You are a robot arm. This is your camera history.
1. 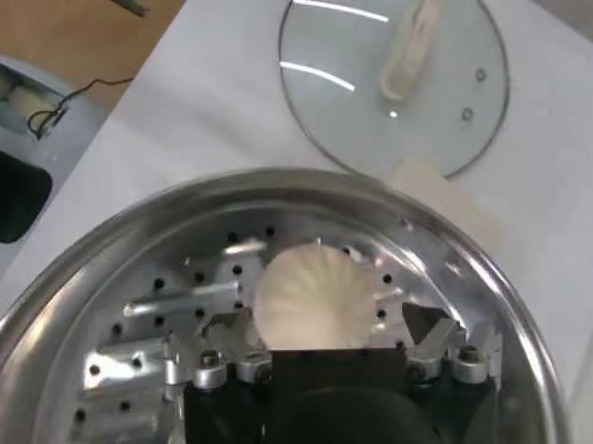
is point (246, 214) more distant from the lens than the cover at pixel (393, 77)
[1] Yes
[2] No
2
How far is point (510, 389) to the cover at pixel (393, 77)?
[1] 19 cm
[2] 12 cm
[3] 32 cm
3
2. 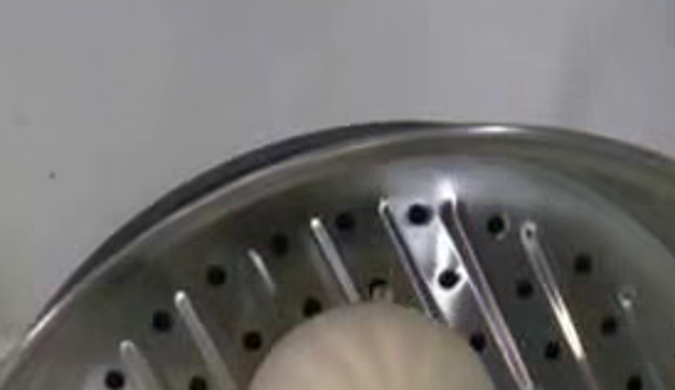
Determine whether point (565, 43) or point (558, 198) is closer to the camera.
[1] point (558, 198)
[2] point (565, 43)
1
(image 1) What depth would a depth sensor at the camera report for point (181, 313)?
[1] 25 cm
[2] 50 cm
1
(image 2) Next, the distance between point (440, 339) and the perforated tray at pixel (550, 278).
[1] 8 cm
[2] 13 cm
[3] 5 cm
1
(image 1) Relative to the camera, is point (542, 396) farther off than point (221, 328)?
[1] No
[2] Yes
2
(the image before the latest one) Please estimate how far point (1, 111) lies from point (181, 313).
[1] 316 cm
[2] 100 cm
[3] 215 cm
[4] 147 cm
2
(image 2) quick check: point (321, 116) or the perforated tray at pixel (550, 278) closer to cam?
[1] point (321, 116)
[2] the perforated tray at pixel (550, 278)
2
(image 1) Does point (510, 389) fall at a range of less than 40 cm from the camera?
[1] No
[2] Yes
2
